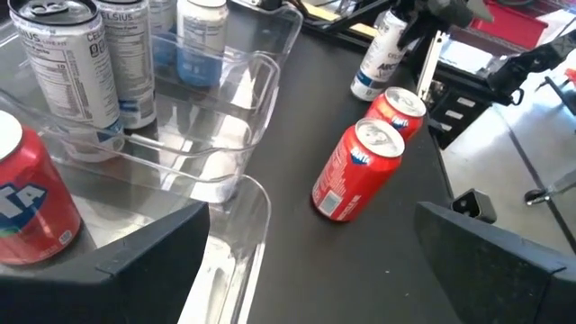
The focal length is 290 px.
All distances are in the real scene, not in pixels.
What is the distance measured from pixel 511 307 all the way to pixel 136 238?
0.092 meters

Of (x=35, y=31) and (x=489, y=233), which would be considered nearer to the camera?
(x=489, y=233)

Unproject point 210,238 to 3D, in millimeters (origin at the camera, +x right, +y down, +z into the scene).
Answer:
(-83, 75, 301)

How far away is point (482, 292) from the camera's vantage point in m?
0.076

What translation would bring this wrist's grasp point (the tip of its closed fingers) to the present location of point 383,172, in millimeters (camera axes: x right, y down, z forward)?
(80, -12, 172)

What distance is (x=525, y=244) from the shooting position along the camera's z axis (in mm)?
71

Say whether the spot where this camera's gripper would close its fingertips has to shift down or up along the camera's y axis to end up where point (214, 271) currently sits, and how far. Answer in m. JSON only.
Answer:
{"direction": "down", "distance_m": 0.084}

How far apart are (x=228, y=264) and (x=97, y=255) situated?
0.240 metres

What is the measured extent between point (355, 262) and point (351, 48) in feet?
1.706

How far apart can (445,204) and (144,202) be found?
0.406 metres

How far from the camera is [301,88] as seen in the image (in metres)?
0.516

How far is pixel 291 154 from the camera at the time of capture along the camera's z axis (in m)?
0.409

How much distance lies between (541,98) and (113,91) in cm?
444.9

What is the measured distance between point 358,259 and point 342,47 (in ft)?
1.656

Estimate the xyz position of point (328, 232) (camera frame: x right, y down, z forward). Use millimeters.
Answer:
(45, 80, 345)

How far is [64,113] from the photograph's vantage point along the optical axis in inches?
10.16

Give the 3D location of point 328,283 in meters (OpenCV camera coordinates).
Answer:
(0.040, 0.125, 0.306)

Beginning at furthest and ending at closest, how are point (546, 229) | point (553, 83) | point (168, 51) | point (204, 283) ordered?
1. point (553, 83)
2. point (546, 229)
3. point (168, 51)
4. point (204, 283)

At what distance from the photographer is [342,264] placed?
0.324m

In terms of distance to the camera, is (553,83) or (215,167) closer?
(215,167)

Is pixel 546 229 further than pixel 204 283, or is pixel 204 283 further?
pixel 546 229

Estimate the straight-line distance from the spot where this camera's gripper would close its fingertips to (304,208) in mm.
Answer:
250

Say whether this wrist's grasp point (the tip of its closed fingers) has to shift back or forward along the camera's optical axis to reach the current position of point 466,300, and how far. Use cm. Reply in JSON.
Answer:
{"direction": "back", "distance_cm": 2.8}

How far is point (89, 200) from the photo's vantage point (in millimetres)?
290

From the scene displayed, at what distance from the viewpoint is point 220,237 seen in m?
0.305

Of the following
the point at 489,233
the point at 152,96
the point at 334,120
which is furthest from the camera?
the point at 334,120

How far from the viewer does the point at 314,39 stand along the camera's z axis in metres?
0.649
